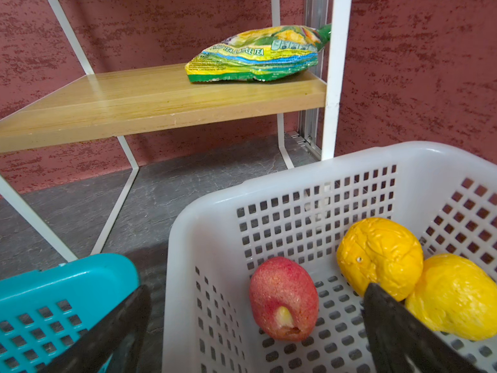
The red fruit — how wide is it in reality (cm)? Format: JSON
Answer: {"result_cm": 5.3}
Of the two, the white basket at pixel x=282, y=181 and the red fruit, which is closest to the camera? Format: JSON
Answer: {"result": "red fruit"}
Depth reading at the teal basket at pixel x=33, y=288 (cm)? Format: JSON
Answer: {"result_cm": 12.8}
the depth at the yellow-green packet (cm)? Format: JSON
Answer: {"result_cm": 20.0}
